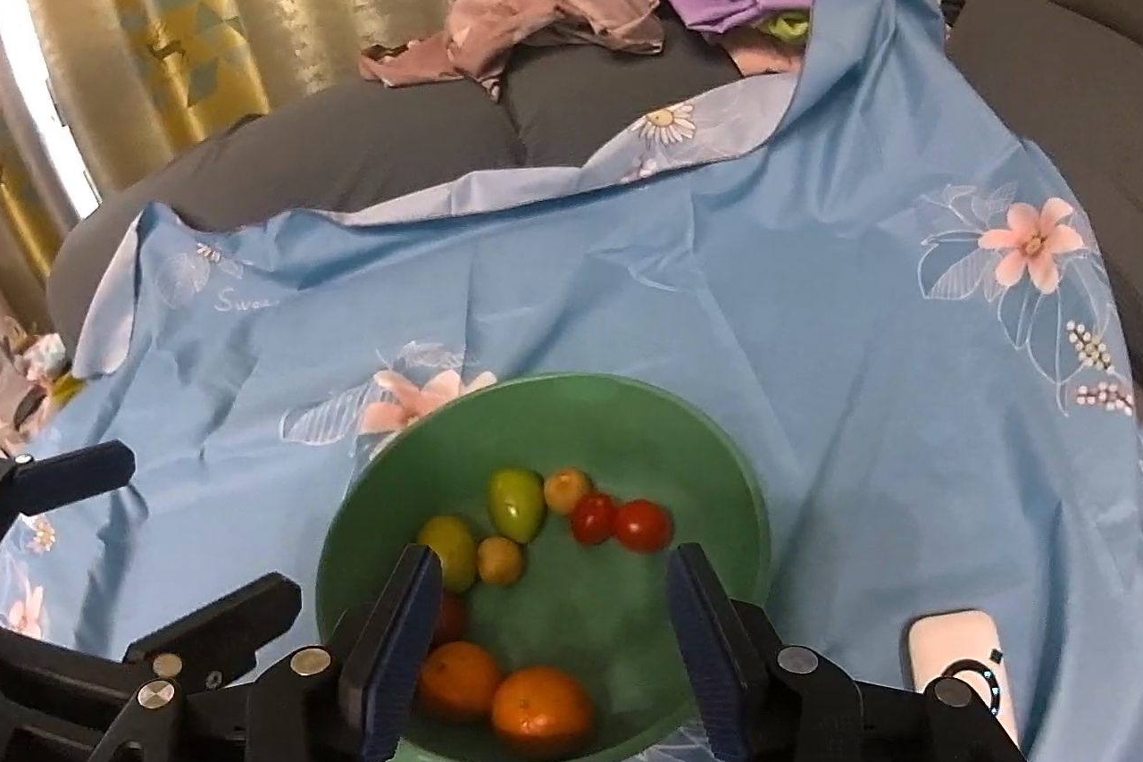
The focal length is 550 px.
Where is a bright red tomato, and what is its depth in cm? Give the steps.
Location: (642, 524)
Endpoints: (613, 526), (671, 526)
Size in pixels = 671 - 613 = 58 px
True size ≈ 3.1 cm
Distance = focal length · true size / size in pixels = 550 · 3.1 / 58 = 29.4 cm
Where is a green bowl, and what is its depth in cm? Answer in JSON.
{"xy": [588, 613], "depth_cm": 27.5}
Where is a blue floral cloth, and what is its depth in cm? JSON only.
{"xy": [836, 258], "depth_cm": 46.2}
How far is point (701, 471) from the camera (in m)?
0.263
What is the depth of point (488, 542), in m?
0.292
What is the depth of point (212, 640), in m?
0.098
